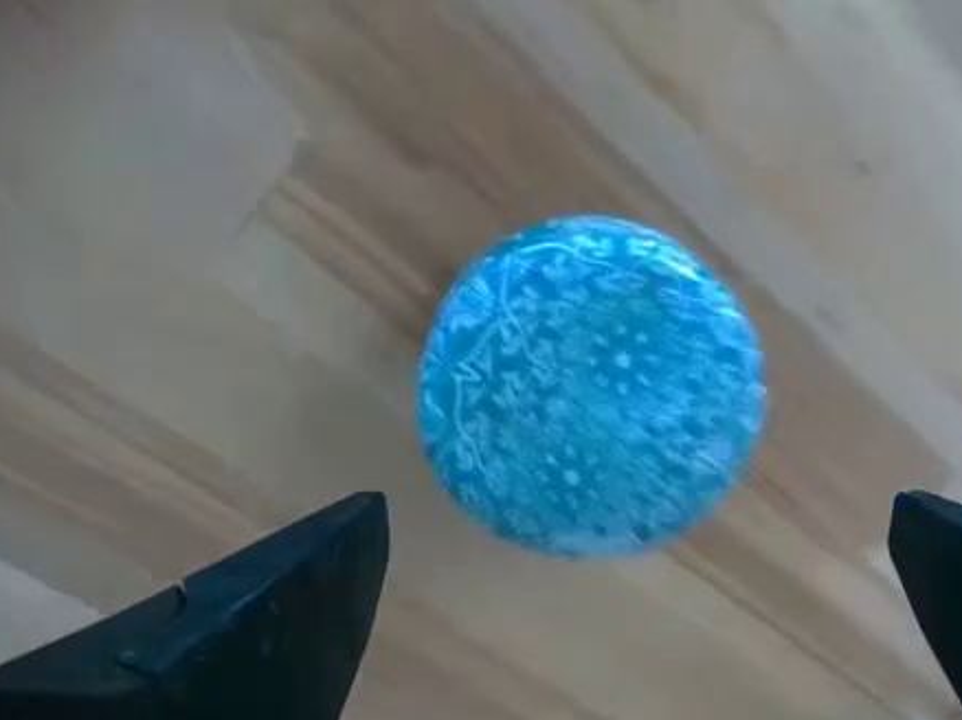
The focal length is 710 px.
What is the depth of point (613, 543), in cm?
13.2
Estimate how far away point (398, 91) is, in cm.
14.1
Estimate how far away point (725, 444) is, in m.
0.128
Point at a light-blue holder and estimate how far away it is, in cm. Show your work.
Position in the image: (594, 380)
Opposite edges: (456, 279), (719, 498)
Size in the image = √((719 − 456)² + (498 − 279)²) = 342 px
Physical size ≈ 6.2 cm
Distance from the camera = focal length × physical size / size in the image = 710 × 6.2 / 342 = 12.9 cm
